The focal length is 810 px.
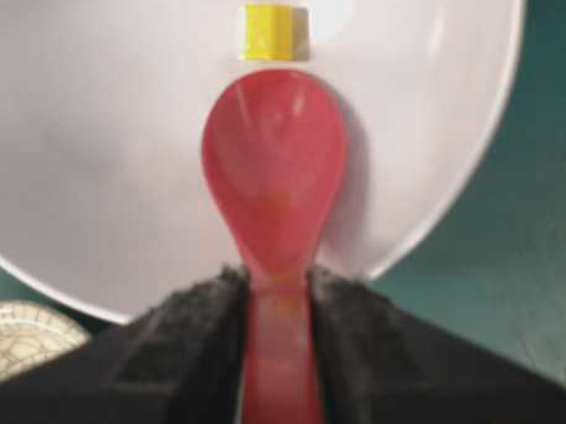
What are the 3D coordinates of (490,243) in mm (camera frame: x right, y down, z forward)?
(64, 10, 248)

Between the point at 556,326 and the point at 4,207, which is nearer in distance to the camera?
the point at 4,207

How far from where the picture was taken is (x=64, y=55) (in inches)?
8.93

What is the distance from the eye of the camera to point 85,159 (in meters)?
0.225

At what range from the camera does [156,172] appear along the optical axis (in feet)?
0.752

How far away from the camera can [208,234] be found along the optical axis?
21.8cm

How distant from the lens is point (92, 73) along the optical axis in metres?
0.231

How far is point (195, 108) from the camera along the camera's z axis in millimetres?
234

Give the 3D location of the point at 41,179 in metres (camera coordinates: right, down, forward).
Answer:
(-0.064, -0.008, 0.214)

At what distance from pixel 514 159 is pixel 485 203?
15 millimetres

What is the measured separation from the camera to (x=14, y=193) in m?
0.208

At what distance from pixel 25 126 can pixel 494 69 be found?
122 millimetres

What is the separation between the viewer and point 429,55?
0.199 metres

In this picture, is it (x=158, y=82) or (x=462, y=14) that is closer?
(x=462, y=14)

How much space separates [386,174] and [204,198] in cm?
5.4

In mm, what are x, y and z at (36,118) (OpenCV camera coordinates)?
(-66, -25, 220)

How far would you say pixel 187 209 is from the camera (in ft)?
0.734

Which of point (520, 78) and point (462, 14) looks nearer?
point (462, 14)

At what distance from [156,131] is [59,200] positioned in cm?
3.6

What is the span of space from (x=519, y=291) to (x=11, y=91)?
6.29 inches
